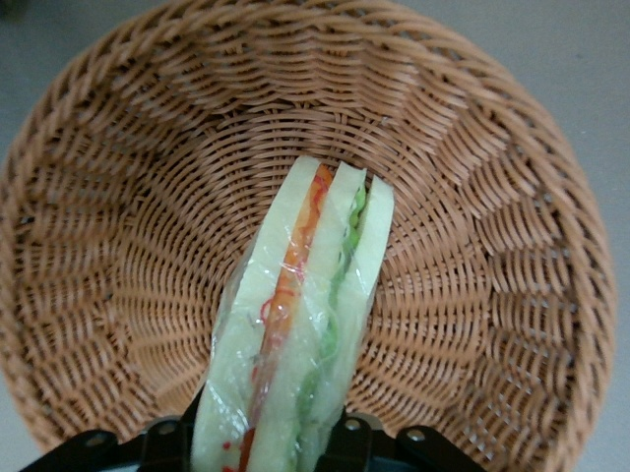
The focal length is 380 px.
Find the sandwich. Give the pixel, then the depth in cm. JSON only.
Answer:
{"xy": [306, 315], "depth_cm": 13.5}

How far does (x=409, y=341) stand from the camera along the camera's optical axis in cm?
21.6

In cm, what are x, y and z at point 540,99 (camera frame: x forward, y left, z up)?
(18.9, -11.1, 7.1)

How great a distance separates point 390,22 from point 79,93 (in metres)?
0.134

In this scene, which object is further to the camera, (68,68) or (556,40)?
(556,40)

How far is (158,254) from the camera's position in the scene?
0.223m

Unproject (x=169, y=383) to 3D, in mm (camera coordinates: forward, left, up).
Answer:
(222, 87, -84)

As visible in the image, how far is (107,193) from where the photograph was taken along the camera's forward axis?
0.674ft

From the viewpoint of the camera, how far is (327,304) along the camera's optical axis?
139mm

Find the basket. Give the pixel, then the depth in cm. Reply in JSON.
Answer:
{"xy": [472, 197], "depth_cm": 18.6}

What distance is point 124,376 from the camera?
217mm

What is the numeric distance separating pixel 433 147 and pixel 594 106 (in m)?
0.081

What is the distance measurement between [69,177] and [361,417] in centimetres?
17.5

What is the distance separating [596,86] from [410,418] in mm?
197

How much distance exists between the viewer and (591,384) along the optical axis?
0.161m

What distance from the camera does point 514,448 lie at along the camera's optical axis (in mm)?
179

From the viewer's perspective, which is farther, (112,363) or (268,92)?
(112,363)

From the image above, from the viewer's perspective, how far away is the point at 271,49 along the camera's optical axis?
171 mm

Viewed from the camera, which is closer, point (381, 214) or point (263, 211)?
point (381, 214)
